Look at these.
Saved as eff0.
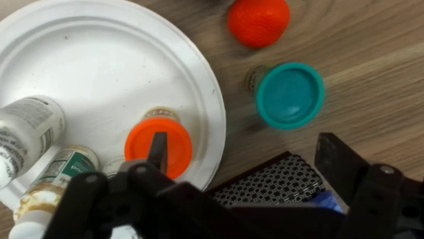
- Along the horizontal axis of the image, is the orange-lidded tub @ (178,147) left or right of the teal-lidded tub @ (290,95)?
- Left.
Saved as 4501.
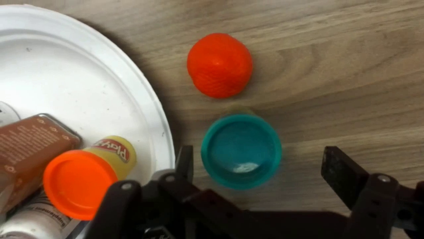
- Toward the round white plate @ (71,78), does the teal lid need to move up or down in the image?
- Up.
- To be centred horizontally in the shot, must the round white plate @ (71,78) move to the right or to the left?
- Right.
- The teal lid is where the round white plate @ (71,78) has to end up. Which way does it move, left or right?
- Right.
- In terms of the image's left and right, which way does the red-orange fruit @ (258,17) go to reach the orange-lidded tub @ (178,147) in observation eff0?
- Left.
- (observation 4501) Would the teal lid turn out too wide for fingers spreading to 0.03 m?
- Yes.
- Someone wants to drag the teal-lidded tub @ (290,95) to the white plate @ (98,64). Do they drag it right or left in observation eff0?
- Left.
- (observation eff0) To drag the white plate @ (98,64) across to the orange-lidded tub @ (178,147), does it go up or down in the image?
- Down.
